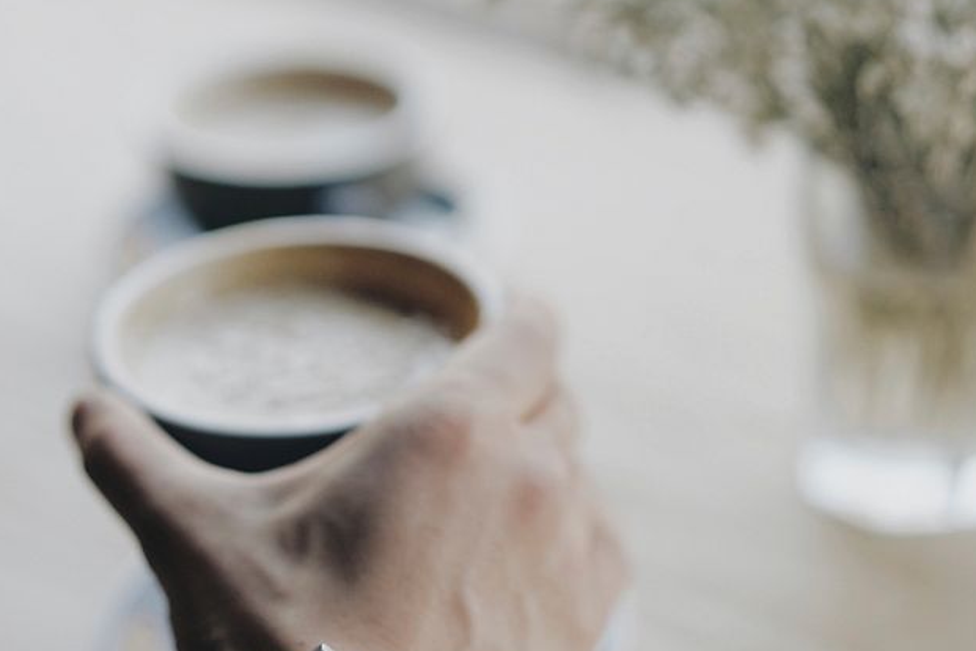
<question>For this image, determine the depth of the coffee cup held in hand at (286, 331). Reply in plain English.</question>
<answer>Its depth is about 669mm.</answer>
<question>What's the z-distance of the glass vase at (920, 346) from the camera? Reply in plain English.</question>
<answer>680mm.</answer>
